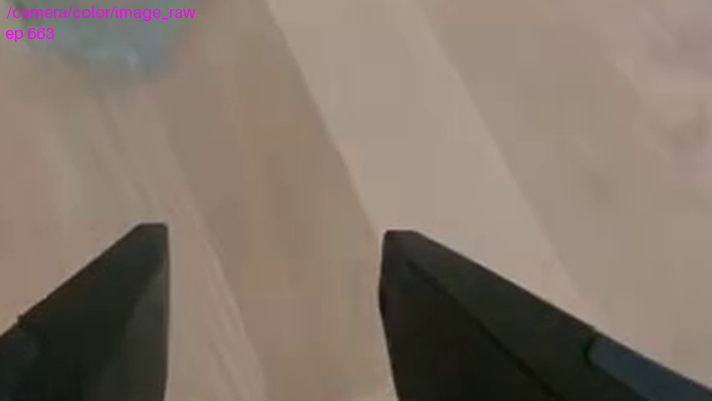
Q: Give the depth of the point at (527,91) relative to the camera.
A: 26.3 centimeters
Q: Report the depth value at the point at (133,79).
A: 25.6 centimeters
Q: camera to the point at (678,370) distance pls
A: 24.5 centimeters
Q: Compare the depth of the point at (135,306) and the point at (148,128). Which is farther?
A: The point at (148,128)
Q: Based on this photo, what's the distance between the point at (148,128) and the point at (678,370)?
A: 17.0 centimeters
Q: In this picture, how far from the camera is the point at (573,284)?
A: 24.8 centimeters
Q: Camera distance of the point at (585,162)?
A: 25.8 centimeters
